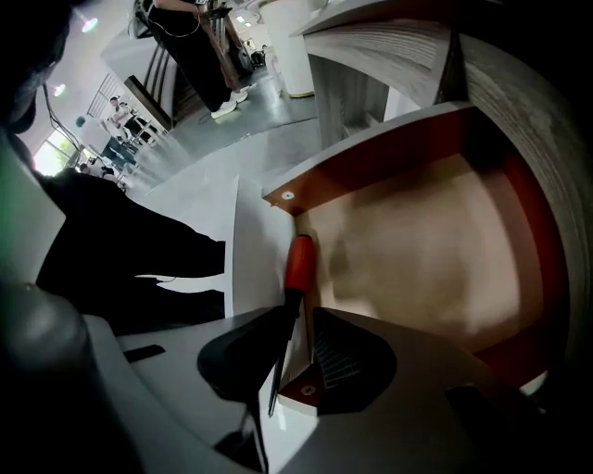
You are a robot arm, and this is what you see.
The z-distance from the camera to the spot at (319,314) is 9.6 cm.
